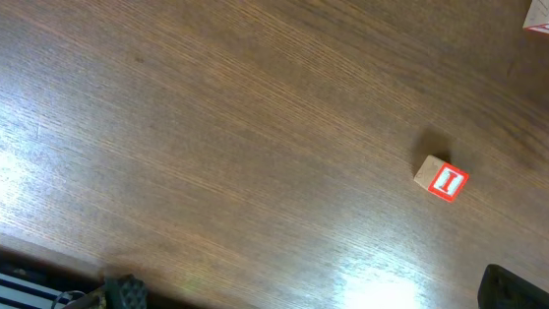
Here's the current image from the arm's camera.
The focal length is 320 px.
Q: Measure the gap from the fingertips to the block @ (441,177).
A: 0.24 metres.
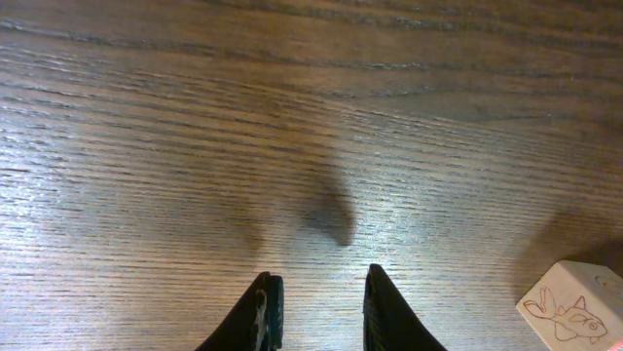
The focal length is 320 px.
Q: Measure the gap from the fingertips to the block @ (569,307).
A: 0.10 metres.
